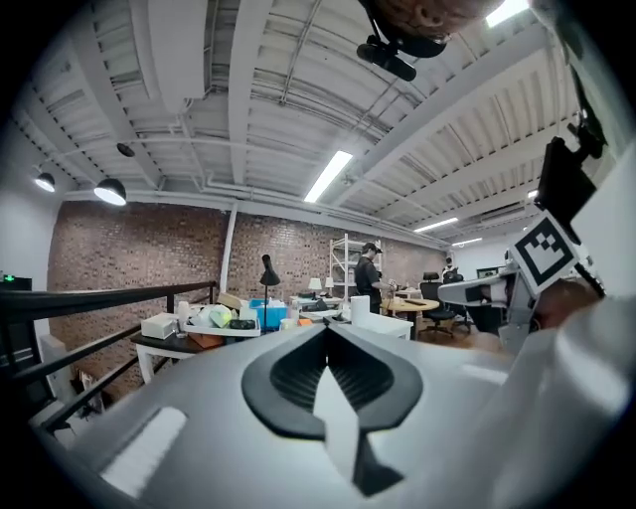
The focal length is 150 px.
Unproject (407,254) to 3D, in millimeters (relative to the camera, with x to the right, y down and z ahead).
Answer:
(2851, 128, 4592)

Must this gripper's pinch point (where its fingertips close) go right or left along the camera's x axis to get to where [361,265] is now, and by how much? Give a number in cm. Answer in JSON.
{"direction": "right", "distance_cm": 51.1}

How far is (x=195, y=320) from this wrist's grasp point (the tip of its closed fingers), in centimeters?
80.9

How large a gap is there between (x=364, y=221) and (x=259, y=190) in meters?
2.491

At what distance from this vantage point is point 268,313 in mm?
983

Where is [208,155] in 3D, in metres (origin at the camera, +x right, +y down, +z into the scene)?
(-1.850, -1.561, 1.864)

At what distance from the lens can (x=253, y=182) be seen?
8.855 feet

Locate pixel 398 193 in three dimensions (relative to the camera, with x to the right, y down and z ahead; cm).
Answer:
(173.0, -129.7, 304.2)

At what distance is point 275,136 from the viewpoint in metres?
1.733

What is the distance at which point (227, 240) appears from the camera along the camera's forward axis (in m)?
2.436

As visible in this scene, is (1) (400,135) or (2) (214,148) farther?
(2) (214,148)

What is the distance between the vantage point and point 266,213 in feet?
9.634

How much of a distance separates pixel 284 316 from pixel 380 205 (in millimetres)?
3529

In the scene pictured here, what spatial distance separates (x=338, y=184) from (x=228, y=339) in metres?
2.889

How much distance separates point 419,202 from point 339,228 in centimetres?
193.8

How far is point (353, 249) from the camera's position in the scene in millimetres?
3421

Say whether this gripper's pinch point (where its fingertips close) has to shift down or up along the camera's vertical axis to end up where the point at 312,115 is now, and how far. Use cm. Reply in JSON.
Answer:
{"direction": "up", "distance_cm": 166.4}

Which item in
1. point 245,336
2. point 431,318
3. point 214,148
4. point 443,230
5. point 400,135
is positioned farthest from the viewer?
point 443,230

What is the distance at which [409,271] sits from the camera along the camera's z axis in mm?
4493

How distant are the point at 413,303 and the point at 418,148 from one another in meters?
2.310

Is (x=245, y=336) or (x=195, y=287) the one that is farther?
(x=195, y=287)

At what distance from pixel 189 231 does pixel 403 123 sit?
148.73 inches

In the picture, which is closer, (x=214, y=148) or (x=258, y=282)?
(x=214, y=148)

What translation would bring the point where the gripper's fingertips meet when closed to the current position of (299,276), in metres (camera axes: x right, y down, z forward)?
(-0.456, 0.469, 2.897)

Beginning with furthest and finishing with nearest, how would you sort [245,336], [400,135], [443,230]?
[443,230], [400,135], [245,336]

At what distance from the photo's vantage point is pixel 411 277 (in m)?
4.491

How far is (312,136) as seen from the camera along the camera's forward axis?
5.785ft
